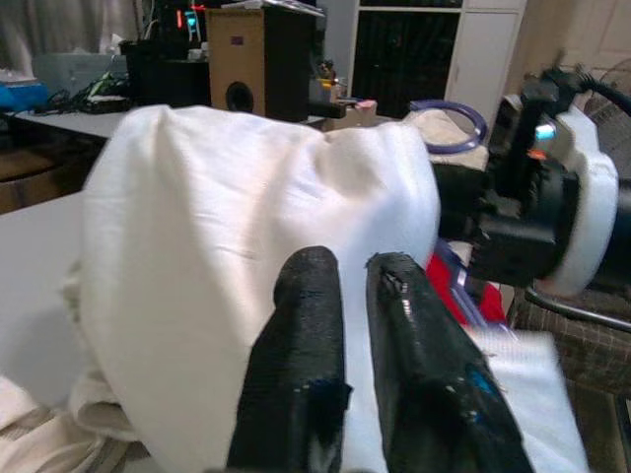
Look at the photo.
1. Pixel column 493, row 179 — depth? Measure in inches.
approximately 7.6 inches
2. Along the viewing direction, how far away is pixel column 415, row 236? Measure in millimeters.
approximately 176 millimeters
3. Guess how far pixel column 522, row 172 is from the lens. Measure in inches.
approximately 7.3 inches
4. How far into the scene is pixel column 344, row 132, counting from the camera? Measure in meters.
approximately 0.215 meters
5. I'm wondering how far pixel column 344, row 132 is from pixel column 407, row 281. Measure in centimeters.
approximately 15.2 centimeters
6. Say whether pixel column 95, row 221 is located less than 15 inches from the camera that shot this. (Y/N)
Y
